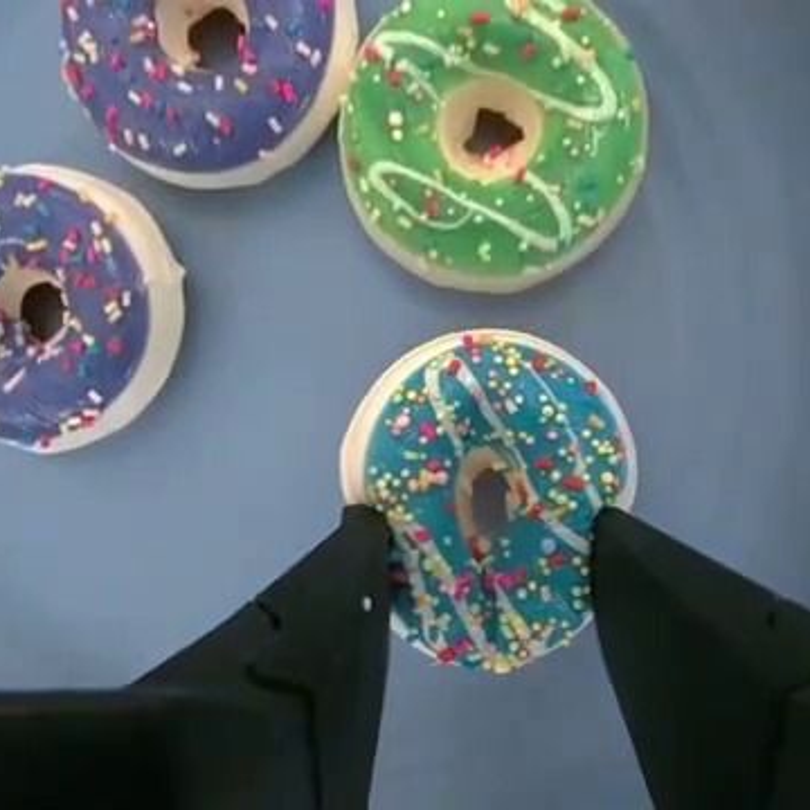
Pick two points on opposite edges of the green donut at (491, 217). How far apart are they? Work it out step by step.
Actual span ≈ 4.7 cm
Edges: (340, 146), (646, 146)
Span in the image = 646 − 340 = 306 px
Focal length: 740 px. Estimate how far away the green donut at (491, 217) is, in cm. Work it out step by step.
Depth = focal length × actual span ÷ span in the image = 740 × 4.7 ÷ 306 = 11.4 cm
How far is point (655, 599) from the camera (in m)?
0.081
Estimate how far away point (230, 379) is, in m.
0.134
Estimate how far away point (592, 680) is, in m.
0.127
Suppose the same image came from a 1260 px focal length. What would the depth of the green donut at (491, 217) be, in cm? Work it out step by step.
Depth = focal length × actual span ÷ span in the image = 1260 × 4.7 ÷ 306 = 19.4 cm
